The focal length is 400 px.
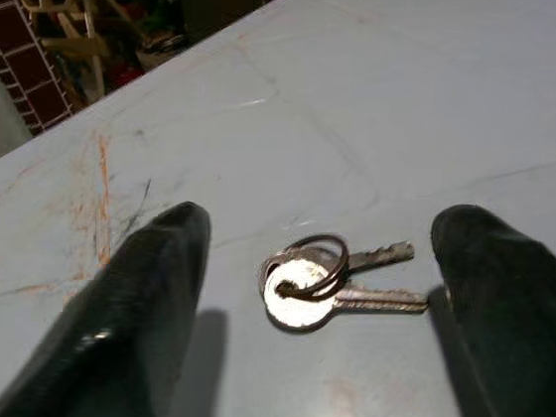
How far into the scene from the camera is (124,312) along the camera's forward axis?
62mm

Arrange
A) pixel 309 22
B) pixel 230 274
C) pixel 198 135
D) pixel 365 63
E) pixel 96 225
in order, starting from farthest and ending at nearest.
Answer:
pixel 309 22
pixel 365 63
pixel 198 135
pixel 96 225
pixel 230 274

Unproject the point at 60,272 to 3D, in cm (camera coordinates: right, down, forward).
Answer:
(-8.2, 2.4, 15.3)

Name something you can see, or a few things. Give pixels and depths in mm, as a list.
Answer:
- keys (330, 281): 129 mm

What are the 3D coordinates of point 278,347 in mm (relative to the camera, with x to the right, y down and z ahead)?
(0, 40, 117)

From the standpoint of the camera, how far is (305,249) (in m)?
0.142

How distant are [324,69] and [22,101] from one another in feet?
1.541

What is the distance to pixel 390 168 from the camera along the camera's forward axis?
0.176m

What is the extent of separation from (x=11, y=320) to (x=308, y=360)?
0.336ft

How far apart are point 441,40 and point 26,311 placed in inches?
11.77

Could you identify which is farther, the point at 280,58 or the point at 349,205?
the point at 280,58

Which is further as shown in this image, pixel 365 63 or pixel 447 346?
pixel 365 63

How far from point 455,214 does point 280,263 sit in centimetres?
6.1

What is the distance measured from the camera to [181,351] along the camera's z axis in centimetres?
8.3

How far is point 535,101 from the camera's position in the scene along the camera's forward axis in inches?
8.00

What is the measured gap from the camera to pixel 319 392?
0.106 metres

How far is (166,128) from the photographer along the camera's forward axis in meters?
0.233

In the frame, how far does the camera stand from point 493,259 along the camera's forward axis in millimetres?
75
